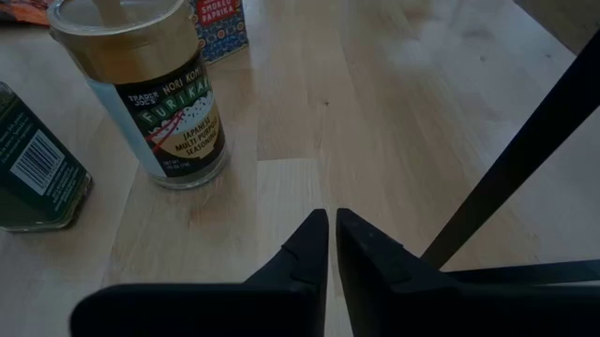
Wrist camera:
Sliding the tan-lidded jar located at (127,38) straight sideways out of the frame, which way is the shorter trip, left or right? left
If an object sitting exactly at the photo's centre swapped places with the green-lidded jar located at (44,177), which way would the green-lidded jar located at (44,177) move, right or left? right
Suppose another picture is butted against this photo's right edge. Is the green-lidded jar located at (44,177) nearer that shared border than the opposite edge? no
